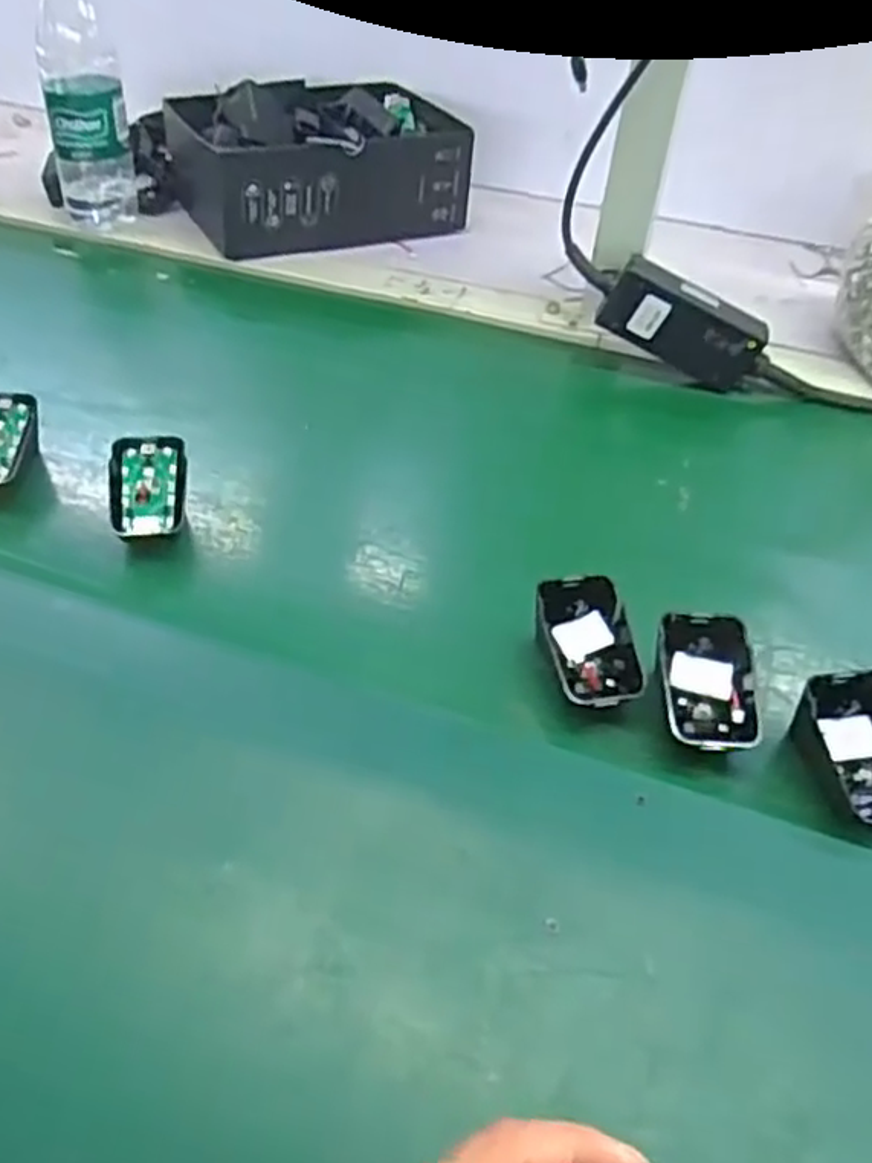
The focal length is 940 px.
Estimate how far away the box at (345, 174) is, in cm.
88.6
